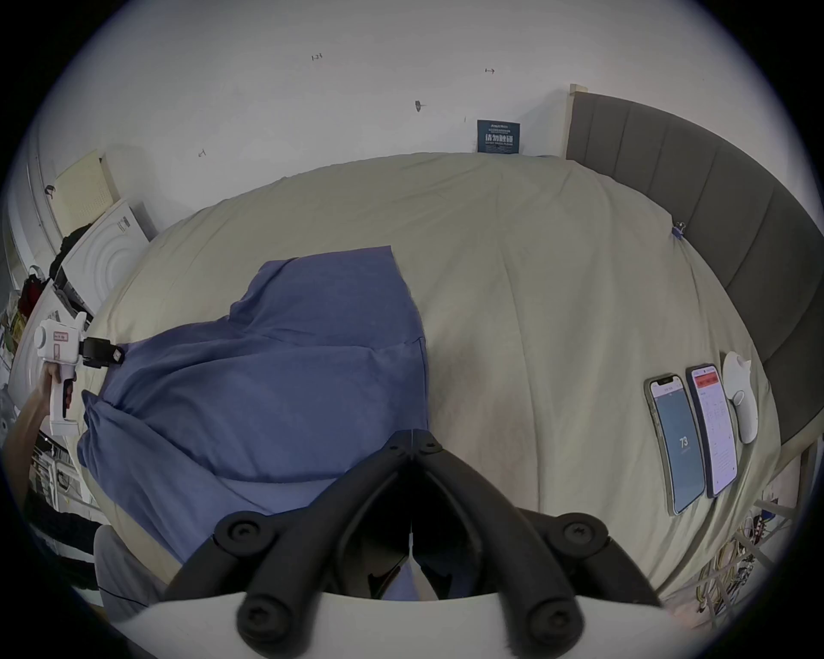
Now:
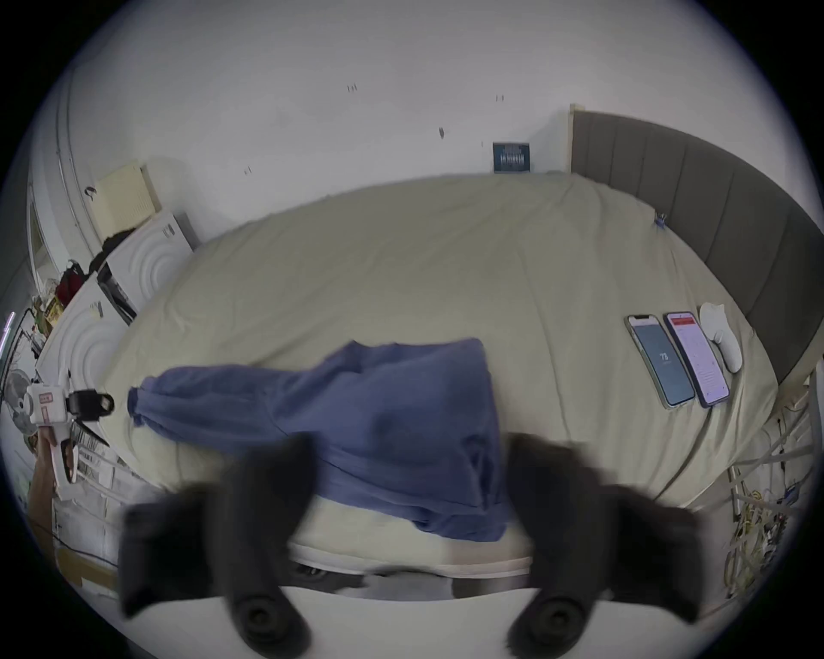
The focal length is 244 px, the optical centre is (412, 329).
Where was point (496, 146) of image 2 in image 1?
[481, 123]
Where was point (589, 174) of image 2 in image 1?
[589, 163]
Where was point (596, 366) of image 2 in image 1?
[601, 474]
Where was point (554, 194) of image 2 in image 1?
[550, 183]
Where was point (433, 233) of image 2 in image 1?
[387, 232]
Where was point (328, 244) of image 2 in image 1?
[259, 247]
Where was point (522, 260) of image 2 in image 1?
[510, 282]
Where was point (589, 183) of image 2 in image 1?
[589, 173]
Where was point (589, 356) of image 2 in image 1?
[595, 458]
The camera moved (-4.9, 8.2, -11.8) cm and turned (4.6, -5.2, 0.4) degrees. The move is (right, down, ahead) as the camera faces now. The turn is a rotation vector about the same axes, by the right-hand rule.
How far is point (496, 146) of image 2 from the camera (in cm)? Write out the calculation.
Match in image 1: (481, 123)
Lens distortion: too large to triangulate
Depth by eye ≈ 84.1 cm
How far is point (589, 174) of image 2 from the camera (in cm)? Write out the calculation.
Match in image 1: (589, 163)
Lens distortion: too large to triangulate
Depth by eye ≈ 64.9 cm
